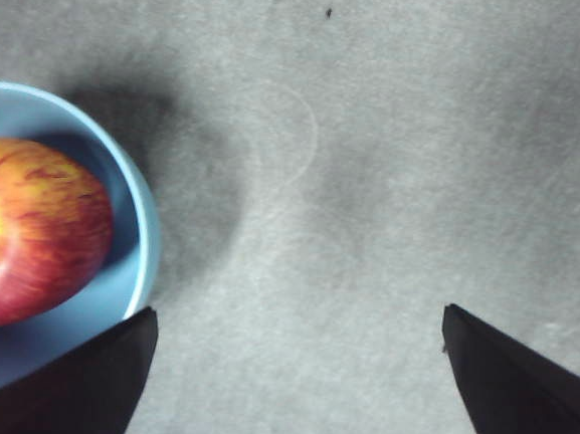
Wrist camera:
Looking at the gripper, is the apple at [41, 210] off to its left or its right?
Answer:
left
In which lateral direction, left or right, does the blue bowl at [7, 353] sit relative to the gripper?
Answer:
left
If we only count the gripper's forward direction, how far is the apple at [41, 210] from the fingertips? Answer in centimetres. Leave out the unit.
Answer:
4.6
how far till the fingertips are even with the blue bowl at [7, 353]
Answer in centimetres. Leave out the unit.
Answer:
6.0
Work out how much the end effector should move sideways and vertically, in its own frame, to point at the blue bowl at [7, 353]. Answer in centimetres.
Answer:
left 13.0, then down 5.9
